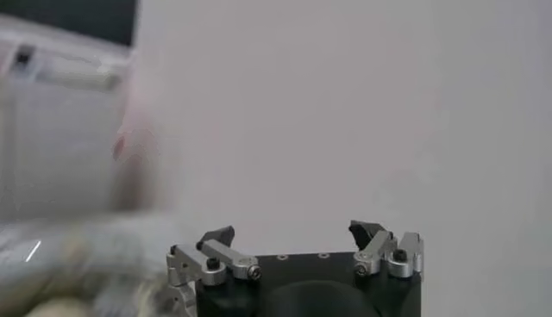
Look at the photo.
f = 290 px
> Along the viewing direction, how far away is the spot at column 235, row 172 (centimeters)? Answer in JSON.
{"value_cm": 61.3}
> Along the viewing direction, how far away is the spot at column 303, row 224 (centimeters)? Answer in JSON.
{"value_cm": 46.0}
> Along the viewing direction, how far away is the spot at column 147, row 42 (centimeters)? Answer in JSON.
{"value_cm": 99.7}
